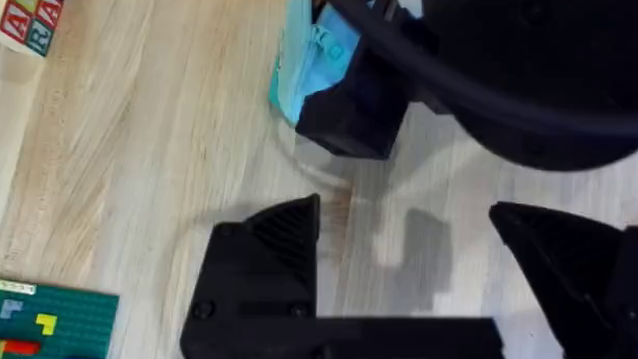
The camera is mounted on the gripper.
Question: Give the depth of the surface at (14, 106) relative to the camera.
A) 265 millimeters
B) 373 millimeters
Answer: B

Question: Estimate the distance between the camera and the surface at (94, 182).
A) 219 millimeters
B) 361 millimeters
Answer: B

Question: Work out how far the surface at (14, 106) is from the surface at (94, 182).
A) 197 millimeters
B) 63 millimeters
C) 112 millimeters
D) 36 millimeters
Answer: C

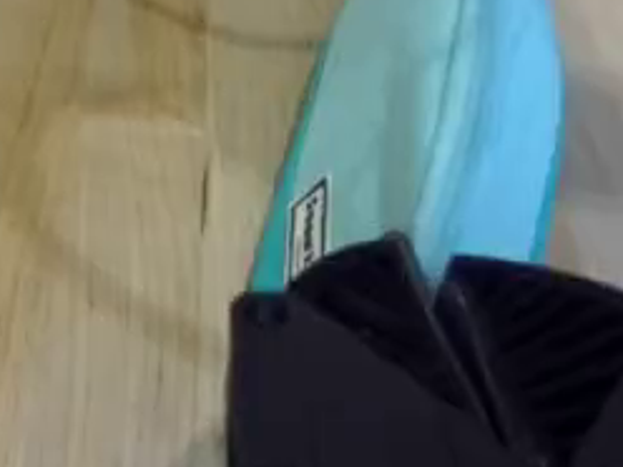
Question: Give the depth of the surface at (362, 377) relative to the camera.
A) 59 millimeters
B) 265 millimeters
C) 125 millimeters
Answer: C

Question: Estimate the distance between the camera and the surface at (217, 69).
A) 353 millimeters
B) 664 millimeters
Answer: A

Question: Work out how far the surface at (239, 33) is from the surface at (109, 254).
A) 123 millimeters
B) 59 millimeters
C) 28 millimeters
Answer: A

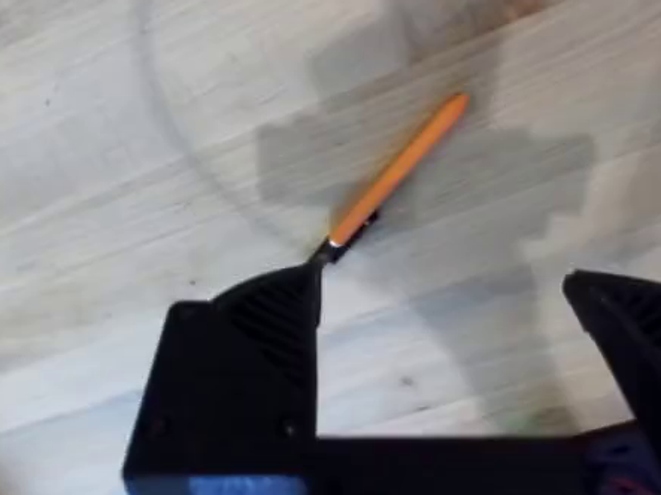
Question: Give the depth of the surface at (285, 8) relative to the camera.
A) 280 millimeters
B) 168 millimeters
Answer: A

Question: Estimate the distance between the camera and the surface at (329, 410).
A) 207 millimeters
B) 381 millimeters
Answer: B

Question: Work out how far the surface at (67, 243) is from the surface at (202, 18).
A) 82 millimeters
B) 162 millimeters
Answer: B

